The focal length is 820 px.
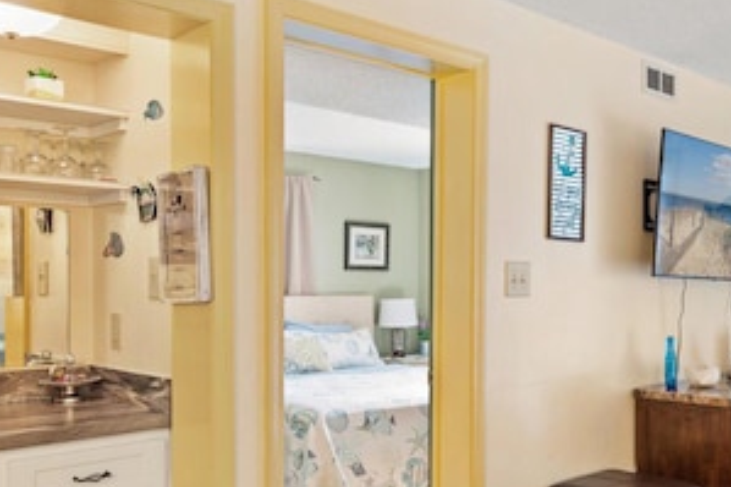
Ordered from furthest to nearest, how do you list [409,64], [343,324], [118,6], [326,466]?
[343,324]
[326,466]
[409,64]
[118,6]

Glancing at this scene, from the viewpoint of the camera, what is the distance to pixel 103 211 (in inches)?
126

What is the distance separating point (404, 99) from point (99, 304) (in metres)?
2.02

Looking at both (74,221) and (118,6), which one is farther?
(74,221)

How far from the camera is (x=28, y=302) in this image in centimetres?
327

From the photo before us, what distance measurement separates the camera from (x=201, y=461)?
2.42 metres

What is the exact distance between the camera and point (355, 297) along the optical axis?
7.32 m

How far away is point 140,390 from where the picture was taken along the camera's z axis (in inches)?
114

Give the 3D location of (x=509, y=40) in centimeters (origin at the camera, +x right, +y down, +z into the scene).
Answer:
(57, -79, 316)

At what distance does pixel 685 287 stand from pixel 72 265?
2744 mm

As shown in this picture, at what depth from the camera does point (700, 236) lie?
140 inches

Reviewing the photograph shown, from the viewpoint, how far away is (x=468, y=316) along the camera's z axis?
3.04m

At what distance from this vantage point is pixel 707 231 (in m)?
3.60

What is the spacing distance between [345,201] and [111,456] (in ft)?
16.6

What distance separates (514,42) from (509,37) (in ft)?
0.11

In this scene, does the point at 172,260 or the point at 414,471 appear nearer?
the point at 172,260

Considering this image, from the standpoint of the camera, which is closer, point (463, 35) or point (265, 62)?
point (265, 62)

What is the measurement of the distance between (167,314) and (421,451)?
2.27 m

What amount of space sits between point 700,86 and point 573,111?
108cm

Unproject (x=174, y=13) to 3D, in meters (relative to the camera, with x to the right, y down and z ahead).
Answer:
(-0.49, -0.62, 2.35)

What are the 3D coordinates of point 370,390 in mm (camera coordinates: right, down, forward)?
(47, 875, 4927)

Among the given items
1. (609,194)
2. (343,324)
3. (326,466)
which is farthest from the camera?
(343,324)

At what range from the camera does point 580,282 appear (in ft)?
11.2
